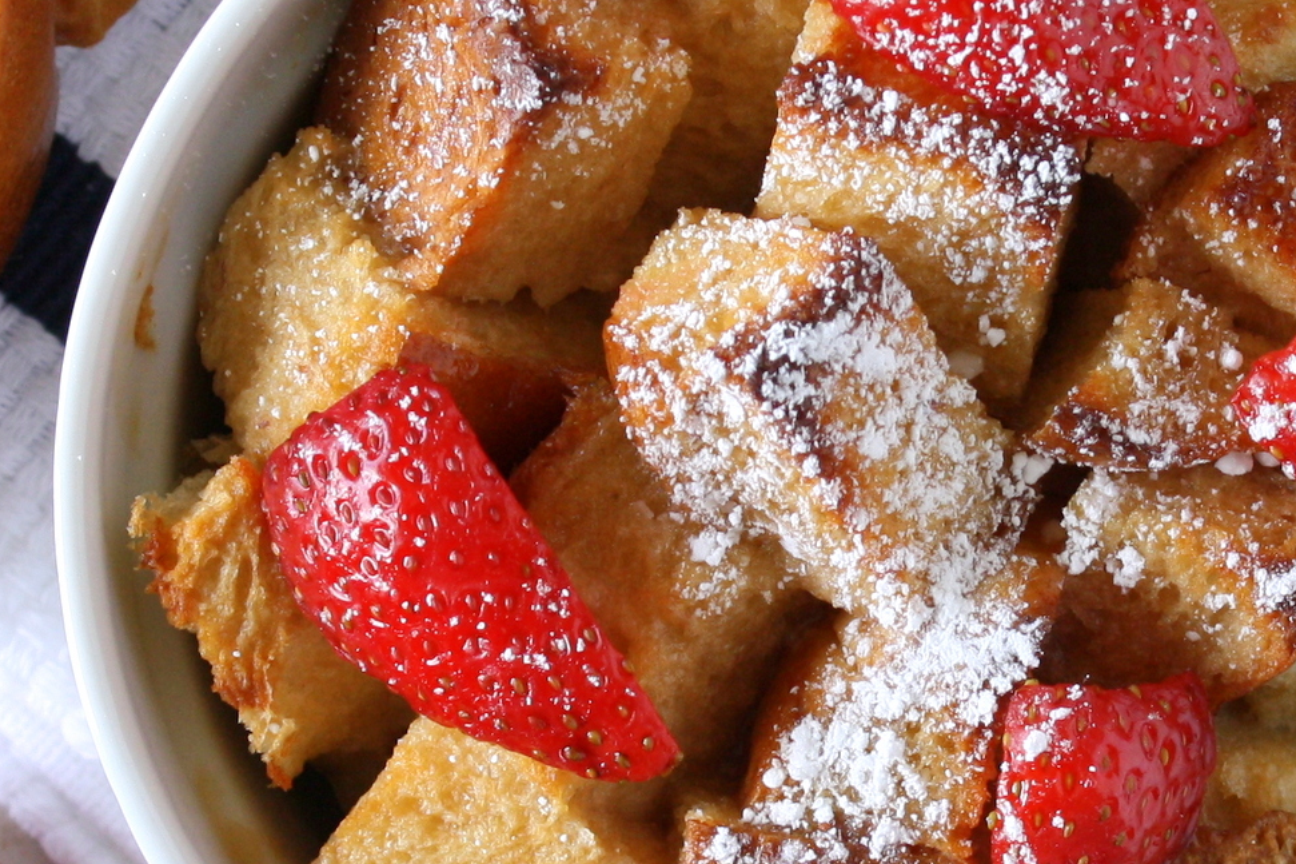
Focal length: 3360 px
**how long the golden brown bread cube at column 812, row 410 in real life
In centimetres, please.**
3.3 cm.

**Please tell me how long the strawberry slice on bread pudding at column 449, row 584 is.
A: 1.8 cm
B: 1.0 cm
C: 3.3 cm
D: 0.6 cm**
C

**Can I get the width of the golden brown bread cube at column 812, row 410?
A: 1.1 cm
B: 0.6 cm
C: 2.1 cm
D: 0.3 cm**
C

